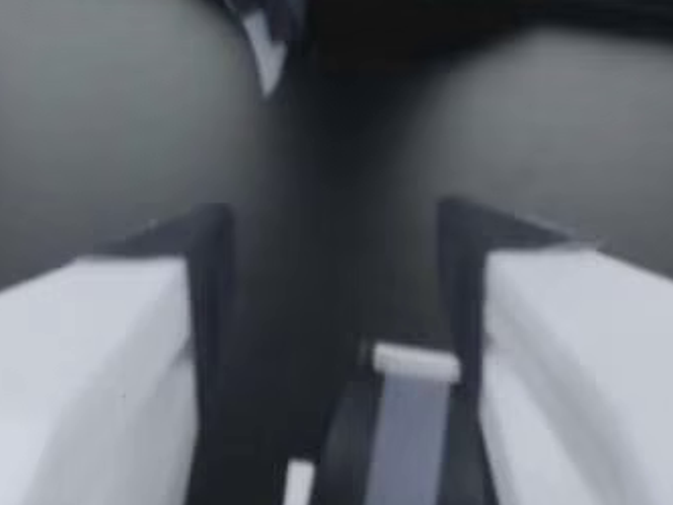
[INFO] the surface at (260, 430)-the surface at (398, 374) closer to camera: the surface at (398, 374)
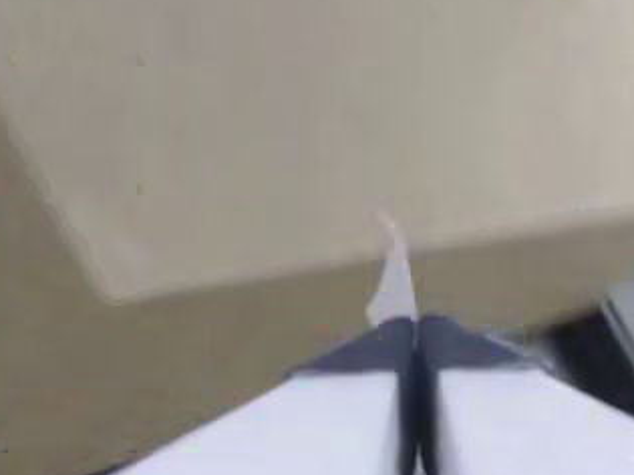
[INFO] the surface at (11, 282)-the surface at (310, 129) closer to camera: the surface at (11, 282)
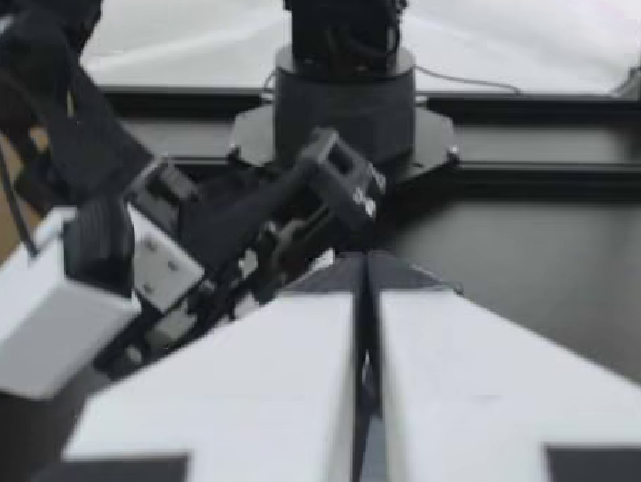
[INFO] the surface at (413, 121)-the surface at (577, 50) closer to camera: the surface at (413, 121)
